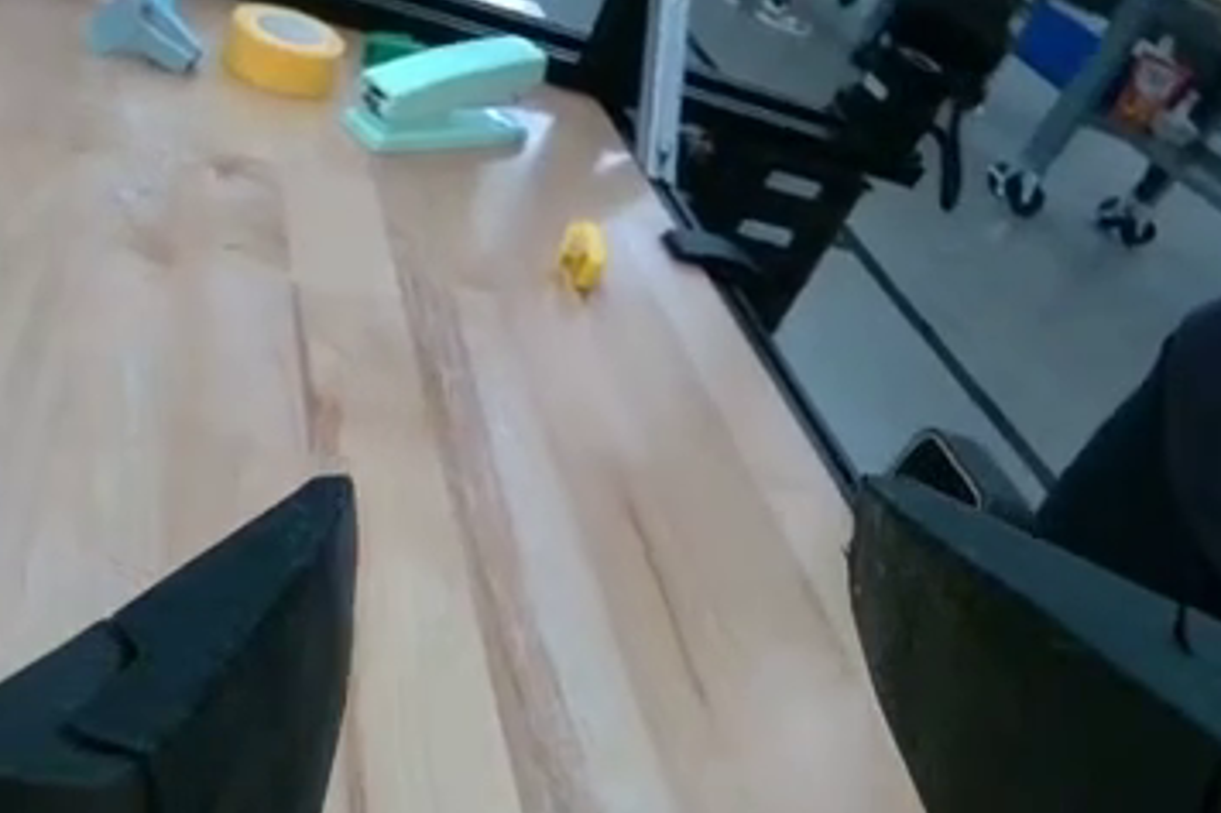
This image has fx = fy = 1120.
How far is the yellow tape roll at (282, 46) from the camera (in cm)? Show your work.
Actual size ≈ 5.7 cm
Edge pixels: (231, 37), (337, 66)
Size in the image = √((337 - 231)² + (66 - 37)²) = 110 px
Distance = focal length × actual size / size in the image = 1120 × 5.7 / 110 = 58.0 cm
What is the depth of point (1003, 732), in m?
0.08
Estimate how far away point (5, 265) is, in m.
0.39
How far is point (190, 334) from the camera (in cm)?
39.7
